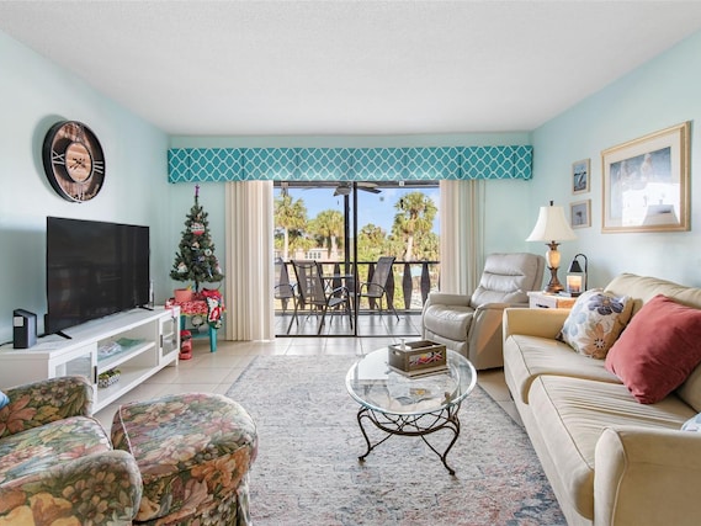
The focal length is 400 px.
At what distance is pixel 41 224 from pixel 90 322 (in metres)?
0.75

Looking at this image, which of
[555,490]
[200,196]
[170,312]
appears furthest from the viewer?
[200,196]

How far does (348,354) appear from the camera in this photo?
3.97 meters

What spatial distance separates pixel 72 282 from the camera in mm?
2521

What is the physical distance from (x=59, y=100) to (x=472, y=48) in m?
2.78

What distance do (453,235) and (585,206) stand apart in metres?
1.33

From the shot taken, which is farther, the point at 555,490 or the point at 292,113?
the point at 292,113

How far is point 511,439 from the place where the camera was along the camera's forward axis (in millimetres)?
2214

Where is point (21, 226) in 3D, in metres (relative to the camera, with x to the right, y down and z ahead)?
(-1.99, -0.22, 2.38)

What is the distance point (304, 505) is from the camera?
1.68 metres

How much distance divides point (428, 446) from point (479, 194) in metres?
3.10

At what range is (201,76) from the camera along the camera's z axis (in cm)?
286

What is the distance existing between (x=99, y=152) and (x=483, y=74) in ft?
9.77

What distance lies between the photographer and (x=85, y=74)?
9.35ft

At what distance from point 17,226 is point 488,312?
3.31 m

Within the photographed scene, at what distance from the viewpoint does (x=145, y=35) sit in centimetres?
229

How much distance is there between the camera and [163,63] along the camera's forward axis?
8.70ft

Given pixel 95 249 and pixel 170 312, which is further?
pixel 170 312

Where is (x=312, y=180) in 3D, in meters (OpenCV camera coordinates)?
(-0.43, -0.93, 4.45)

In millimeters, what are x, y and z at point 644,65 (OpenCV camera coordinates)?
(2054, -1376, 2785)

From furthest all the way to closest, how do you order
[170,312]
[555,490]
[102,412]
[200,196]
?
[200,196]
[170,312]
[102,412]
[555,490]

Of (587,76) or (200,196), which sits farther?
(200,196)

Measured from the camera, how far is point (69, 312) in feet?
8.18
